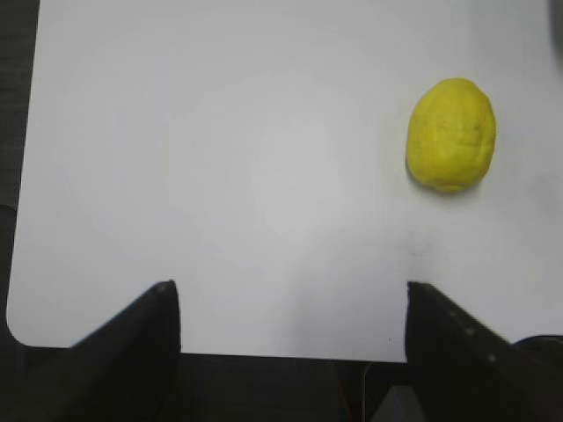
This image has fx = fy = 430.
Comparing the spot at column 59, row 83 and the spot at column 238, row 280, the smaller distance from the camera belongs to the spot at column 238, row 280.
The Euclidean distance from the spot at column 68, row 267 to the spot at column 413, row 14 measures 36.1 cm.
Out of the spot at column 226, row 381 and the spot at column 413, row 14, the one further from the camera is the spot at column 226, row 381.
The camera is separated from the spot at column 128, row 349 by 8.8 cm.
Looking through the camera, the spot at column 68, row 267 is about 37.1 cm away.
Looking through the camera, the spot at column 149, row 280 is about 35.7 cm away.
